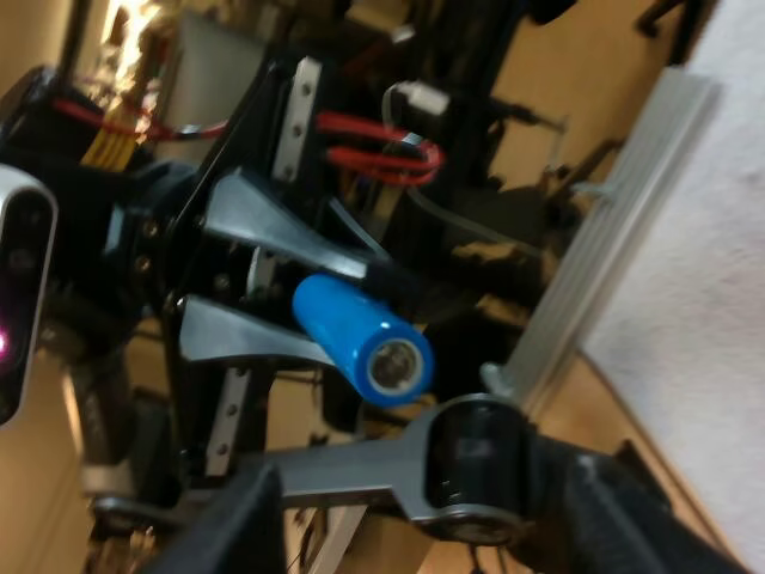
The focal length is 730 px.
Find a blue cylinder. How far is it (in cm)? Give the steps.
Position in the image: (357, 334)
Opposite edges: (333, 362), (392, 312)
Size in the image = √((392 - 333)² + (362 - 312)²) = 77 px
Actual size ≈ 2.0 cm
Depth = focal length · actual size / size in the image = 730 · 2.0 / 77 = 19.0 cm
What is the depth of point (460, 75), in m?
1.18
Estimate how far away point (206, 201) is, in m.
0.26
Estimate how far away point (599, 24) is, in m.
2.63
